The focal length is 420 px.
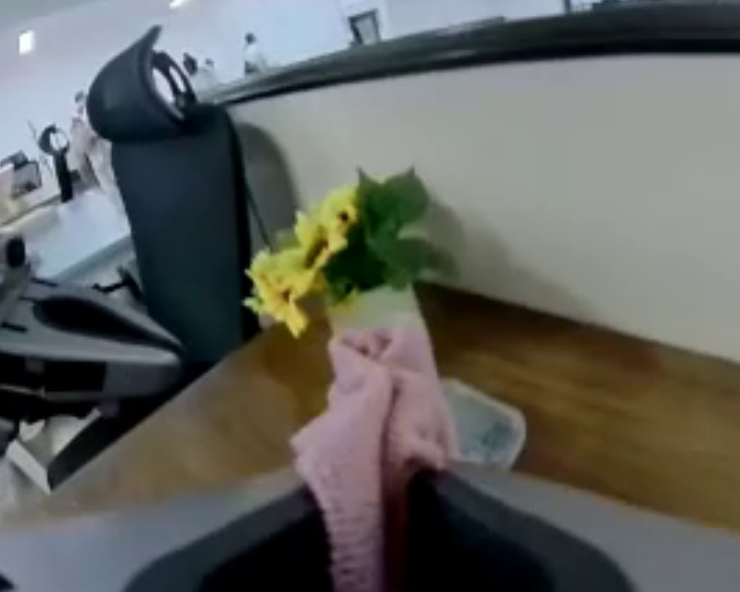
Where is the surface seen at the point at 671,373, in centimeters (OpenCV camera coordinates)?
(27.1, 7.7, 33.0)

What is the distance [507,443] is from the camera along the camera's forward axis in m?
0.306

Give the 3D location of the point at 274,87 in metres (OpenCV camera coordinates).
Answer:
(-0.148, -0.310, 0.578)

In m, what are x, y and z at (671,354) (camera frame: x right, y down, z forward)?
(0.284, 0.062, 0.346)

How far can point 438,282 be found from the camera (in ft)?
1.786

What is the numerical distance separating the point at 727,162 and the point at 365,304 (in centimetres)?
34.6

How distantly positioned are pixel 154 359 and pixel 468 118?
1.129 feet

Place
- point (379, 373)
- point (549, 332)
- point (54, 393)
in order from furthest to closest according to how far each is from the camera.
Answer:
point (549, 332), point (54, 393), point (379, 373)

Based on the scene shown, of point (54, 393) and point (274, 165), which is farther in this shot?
point (274, 165)

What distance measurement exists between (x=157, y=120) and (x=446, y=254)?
49.9 cm

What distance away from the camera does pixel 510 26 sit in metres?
0.337

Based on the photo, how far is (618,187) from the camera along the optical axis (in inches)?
12.47

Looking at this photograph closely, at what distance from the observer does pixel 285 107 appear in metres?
0.580

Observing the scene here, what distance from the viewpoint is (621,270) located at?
1.163 feet

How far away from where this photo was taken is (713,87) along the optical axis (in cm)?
22.2

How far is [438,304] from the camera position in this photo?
1.683ft

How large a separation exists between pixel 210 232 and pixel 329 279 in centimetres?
33.5

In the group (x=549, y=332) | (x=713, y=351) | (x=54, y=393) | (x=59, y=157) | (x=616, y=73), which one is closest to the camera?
(x=54, y=393)

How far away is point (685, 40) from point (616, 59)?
5.5 cm

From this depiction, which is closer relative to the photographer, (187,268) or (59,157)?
(187,268)

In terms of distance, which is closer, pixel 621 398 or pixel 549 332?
pixel 621 398

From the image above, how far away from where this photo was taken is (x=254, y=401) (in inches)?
17.95

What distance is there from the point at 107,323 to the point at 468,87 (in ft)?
1.186
